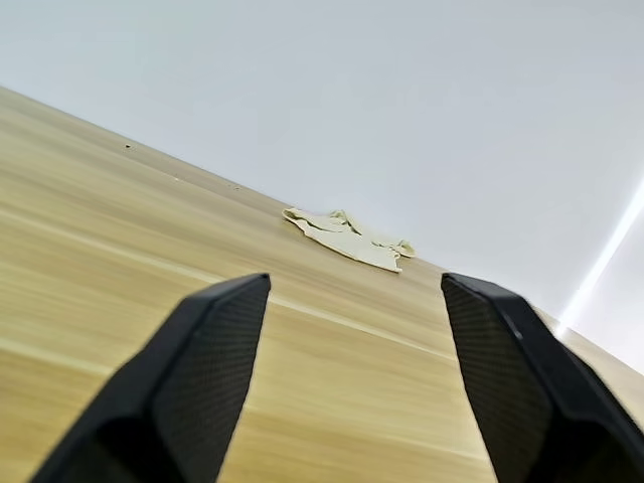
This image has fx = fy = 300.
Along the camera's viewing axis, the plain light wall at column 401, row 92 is 0.552 metres out.
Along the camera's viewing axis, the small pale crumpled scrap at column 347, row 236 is 0.551 metres out.
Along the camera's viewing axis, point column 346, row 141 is 0.572 metres out.
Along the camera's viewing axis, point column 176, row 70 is 0.501 metres out.
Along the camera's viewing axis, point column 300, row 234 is 0.490 metres out.
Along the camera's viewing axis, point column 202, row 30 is 0.484 metres out.
